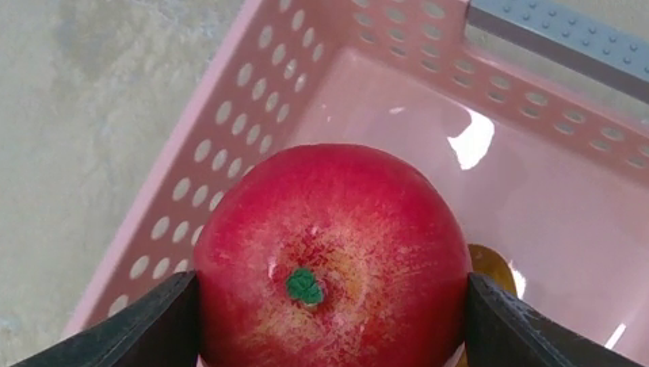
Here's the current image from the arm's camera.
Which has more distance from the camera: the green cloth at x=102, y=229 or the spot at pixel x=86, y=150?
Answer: No green cloth in view.
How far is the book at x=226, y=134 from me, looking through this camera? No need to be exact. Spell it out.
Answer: Not in view.
Where in the image can you see a red apple?
Answer: x=332, y=287
Tell me the distance from the camera to the spot at pixel x=422, y=244. No need to be exact. Spell it out.
Answer: Twelve centimetres.
